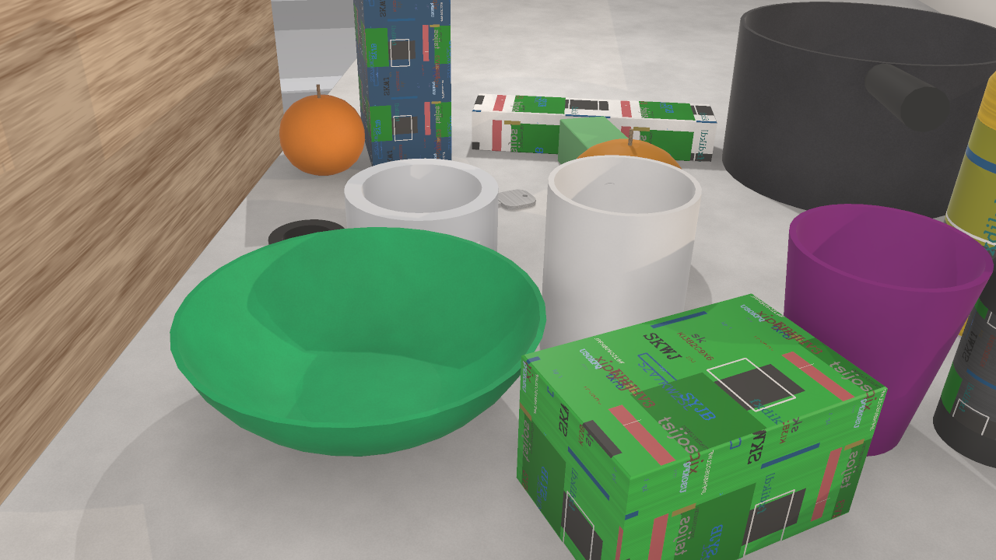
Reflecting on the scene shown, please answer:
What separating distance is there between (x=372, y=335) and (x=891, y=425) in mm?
262

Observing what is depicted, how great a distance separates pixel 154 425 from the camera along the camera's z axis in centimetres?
39.8

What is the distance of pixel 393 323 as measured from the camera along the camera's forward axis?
463 mm

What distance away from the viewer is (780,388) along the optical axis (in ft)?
1.055

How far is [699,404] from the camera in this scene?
1.024 ft

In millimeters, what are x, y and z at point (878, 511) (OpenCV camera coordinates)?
(164, 99, 359)

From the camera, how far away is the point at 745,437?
0.974ft

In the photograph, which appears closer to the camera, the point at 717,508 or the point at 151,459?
the point at 717,508

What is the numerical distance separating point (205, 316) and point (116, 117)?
675mm

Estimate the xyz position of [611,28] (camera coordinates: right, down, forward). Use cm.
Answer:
(15.1, -33.4, 110.9)

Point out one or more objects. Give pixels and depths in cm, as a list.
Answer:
- pot (830, 111): 58.3 cm
- bowl (358, 337): 45.7 cm

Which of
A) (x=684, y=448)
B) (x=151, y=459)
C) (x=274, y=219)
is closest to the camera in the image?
(x=684, y=448)

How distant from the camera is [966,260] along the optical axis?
1.217 feet

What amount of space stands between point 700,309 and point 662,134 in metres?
0.354

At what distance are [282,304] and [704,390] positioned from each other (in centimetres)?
23.6

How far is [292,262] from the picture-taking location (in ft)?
1.499

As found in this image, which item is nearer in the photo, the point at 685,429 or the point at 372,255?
the point at 685,429

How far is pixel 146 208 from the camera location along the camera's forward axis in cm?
106.1
